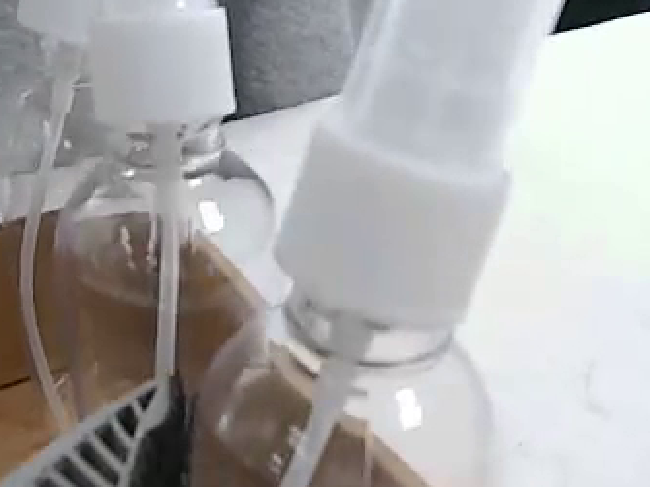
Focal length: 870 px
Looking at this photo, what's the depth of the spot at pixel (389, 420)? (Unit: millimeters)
104 mm.
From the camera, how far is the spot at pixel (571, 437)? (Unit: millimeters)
239 mm.
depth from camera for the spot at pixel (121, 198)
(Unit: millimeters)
155 mm.
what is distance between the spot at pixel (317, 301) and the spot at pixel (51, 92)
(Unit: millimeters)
106 mm.
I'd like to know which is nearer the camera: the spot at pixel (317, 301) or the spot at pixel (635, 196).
The spot at pixel (317, 301).
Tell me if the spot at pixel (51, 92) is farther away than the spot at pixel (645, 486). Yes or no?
No.
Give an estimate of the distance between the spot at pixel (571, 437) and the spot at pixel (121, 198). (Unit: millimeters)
144 mm.
